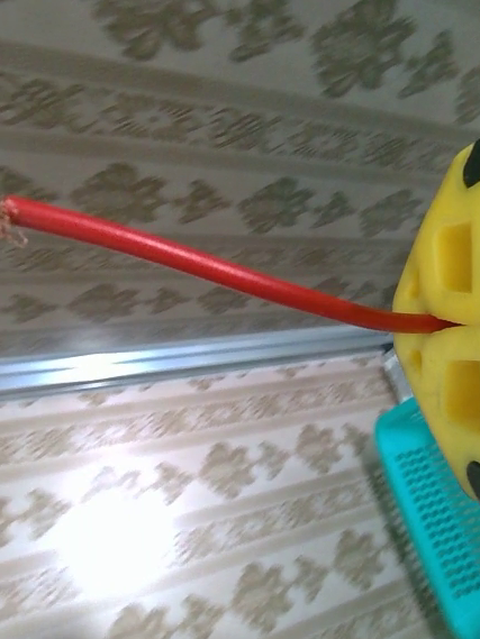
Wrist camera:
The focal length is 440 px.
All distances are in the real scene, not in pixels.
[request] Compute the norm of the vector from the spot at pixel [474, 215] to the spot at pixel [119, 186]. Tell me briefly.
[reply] I get 302 mm.
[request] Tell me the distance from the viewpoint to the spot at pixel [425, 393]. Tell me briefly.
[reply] Estimated at 76 mm.
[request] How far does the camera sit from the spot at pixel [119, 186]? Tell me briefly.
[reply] 325 mm.
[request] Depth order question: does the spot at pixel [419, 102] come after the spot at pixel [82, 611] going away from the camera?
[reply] no
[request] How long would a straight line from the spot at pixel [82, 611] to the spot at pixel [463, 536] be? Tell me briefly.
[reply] 432 mm or so.
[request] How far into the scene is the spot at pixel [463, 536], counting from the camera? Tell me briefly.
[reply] It's roughly 511 mm from the lens.
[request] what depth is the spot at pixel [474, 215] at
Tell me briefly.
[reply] Roughly 61 mm from the viewpoint.
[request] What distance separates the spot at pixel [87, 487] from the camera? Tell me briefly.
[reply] That's 471 mm.
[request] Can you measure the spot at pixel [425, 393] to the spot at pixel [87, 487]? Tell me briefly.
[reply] Roughly 473 mm in a straight line.
